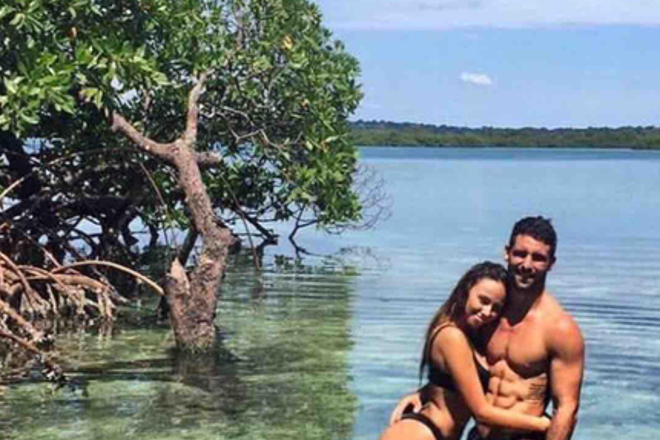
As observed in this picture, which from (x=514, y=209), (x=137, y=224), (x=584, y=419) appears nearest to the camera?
(x=584, y=419)

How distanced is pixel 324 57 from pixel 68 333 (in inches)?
178

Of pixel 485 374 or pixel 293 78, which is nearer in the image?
pixel 485 374

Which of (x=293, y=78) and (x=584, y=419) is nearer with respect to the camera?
(x=584, y=419)

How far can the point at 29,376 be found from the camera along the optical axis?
9243 mm

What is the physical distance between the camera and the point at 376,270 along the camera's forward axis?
17.8 meters

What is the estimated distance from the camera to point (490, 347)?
5778 mm

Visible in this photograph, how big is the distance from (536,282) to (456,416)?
3.44ft

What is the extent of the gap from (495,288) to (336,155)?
305 inches

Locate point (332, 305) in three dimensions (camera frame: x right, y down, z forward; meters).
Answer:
(0.03, 1.07, 13.81)

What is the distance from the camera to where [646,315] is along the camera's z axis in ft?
42.2

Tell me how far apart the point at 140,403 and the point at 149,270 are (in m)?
8.65

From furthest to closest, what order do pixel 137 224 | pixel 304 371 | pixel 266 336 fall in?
pixel 137 224 → pixel 266 336 → pixel 304 371

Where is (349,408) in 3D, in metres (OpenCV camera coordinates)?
(0.14, 1.41, 8.27)

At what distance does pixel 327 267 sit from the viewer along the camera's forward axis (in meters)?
18.4

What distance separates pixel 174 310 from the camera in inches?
395

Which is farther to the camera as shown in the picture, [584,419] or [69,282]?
[69,282]

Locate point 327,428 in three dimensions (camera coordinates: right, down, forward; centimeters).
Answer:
(-2, 144, 762)

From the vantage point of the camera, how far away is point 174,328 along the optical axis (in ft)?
33.2

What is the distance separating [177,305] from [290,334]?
1886 millimetres

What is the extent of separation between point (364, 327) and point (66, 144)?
394cm

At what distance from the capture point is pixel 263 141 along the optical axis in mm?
13108

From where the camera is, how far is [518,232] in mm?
5518
